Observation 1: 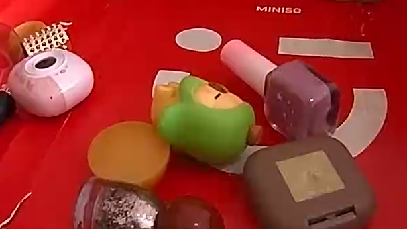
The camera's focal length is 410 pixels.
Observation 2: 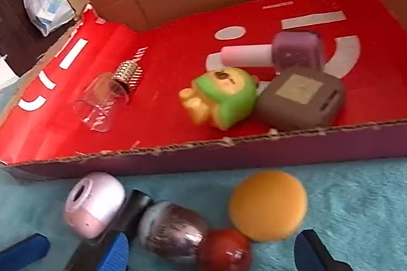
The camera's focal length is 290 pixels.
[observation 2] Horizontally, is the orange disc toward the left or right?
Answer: right
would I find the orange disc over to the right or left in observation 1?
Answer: left
